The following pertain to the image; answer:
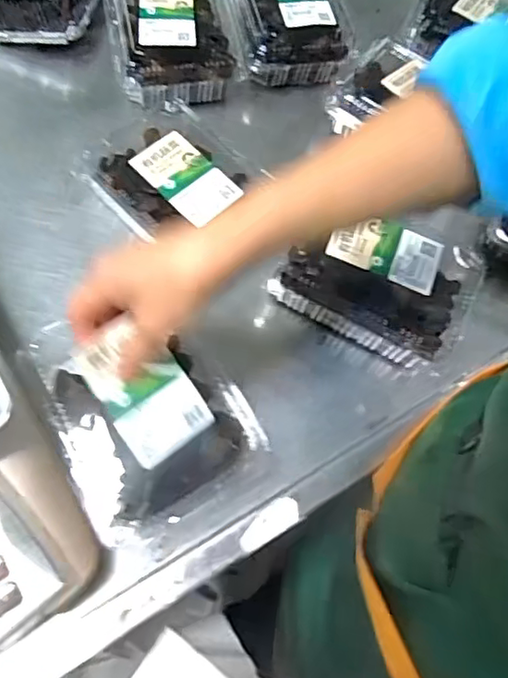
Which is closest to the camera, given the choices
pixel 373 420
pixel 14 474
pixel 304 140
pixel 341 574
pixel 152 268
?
pixel 152 268

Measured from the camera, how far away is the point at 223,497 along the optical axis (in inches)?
18.77

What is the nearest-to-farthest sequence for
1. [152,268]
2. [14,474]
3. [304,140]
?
[152,268] → [14,474] → [304,140]

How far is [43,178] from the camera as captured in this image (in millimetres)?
567

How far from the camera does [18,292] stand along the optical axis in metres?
0.515

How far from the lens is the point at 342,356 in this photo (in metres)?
0.547

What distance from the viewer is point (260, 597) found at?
0.591 m

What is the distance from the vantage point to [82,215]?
1.814ft

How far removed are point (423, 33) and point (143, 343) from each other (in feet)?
1.711

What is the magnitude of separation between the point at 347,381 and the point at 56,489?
258 millimetres

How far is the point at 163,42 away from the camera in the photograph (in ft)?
1.876

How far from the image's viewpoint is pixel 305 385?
0.523m

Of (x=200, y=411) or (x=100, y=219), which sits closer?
(x=200, y=411)

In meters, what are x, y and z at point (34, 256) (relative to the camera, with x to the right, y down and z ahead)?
(-0.201, -0.076, 0.531)

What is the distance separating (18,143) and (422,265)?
0.411m

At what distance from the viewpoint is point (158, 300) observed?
0.346 metres

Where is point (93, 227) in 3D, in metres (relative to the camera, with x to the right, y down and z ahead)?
(-0.153, -0.107, 0.552)

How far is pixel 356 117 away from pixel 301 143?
0.068 meters

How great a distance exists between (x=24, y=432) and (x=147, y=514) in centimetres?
10.4

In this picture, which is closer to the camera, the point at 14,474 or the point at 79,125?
the point at 14,474

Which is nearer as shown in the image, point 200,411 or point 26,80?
point 200,411

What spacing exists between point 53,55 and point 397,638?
2.040 ft

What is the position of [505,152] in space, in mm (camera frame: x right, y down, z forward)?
(128, -96, 305)
